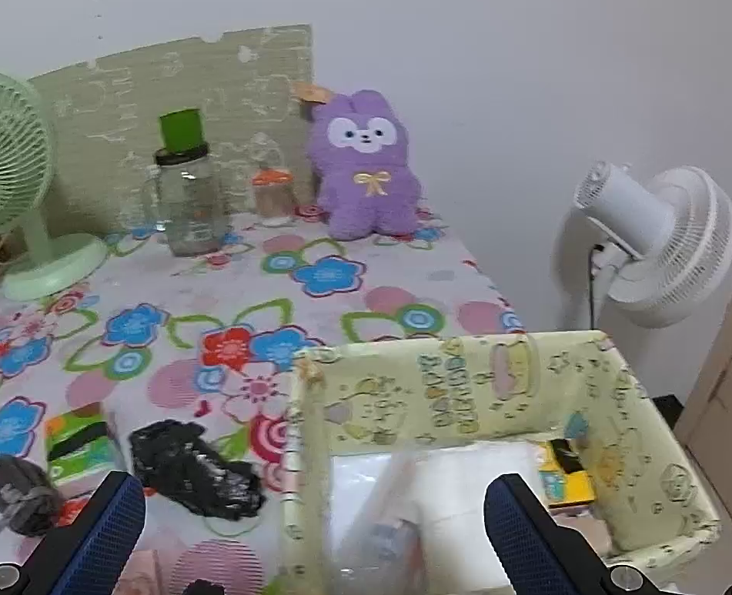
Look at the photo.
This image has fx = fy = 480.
Of the grey knotted pouch at (21,493) and the fuzzy purple plush at (368,166), which sits deeper in the scene? Reply in plain English.
Answer:
The fuzzy purple plush is farther.
in the picture how much farther away the point at (111,400) is than the point at (201,520)
(Unit: cm) Round it. Reply in plain English.
Answer:
By about 9 centimetres.
Give me the range from the camera to the box at (441,397). (Unit: cm) Round it. Reply in plain English.
Answer:
The camera is 28 centimetres from the box at (441,397).
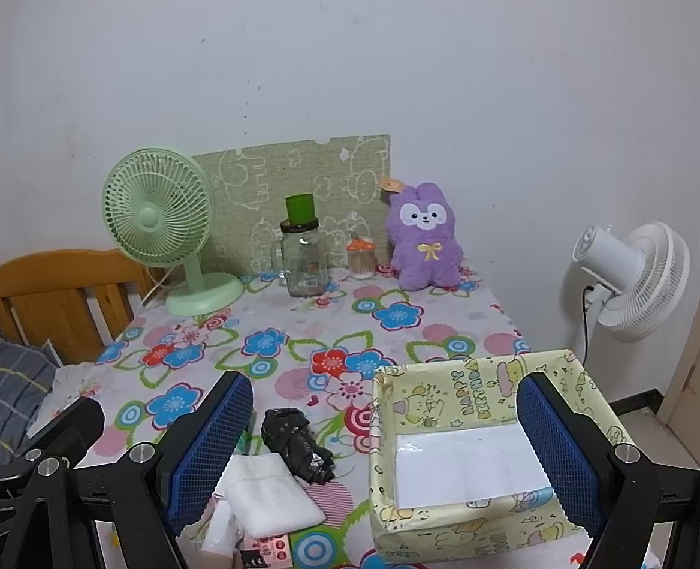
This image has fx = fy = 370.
Of the point at (254,509) and the yellow box at (482,463), which sits deeper in the scene? Reply in plain English.
Answer:
The yellow box at (482,463) is farther.
in the picture how much farther away the point at (599,81) is than the point at (204,533)
(Unit: cm) Round it. Reply in plain English.
Answer:
By about 36 centimetres.
Give me the range from the camera to the point at (600,352). (Unit: cm) Round it. Reply in plain English.
Answer:
The camera is 94 centimetres from the point at (600,352).
